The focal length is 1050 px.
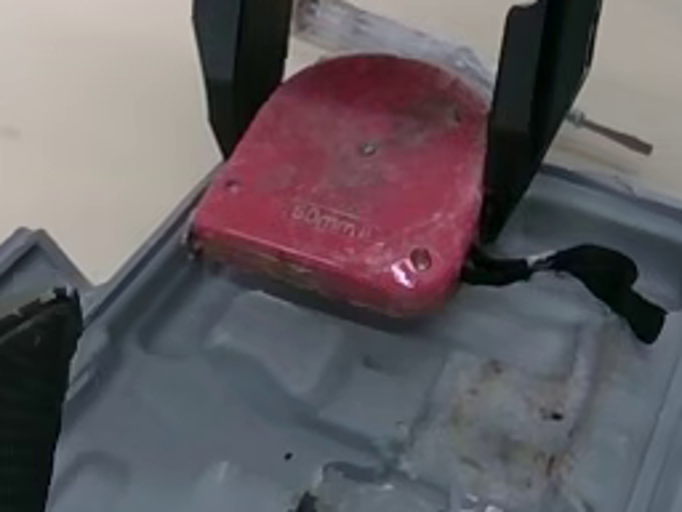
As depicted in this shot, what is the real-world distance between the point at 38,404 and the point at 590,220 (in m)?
0.176

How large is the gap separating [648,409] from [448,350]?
4.1cm

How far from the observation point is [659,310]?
221mm

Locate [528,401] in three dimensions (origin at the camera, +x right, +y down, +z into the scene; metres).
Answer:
(0.036, 0.029, 0.205)

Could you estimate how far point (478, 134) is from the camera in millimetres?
228

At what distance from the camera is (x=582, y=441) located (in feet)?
0.646

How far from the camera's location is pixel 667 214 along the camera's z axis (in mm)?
239

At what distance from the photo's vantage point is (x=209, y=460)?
0.195 metres

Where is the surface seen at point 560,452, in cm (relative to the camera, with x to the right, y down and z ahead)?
(4.0, 3.7, 19.5)

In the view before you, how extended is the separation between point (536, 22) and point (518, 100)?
0.053 ft

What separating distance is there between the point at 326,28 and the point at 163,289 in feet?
0.434

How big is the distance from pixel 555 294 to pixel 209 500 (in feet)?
0.291

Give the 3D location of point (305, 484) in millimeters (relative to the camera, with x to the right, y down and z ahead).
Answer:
(-7, 42, 191)

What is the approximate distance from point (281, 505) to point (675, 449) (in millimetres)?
73

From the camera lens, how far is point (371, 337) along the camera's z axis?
0.218 m

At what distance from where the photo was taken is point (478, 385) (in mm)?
208

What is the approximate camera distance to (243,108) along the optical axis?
0.816 feet

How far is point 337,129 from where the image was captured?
23.4cm
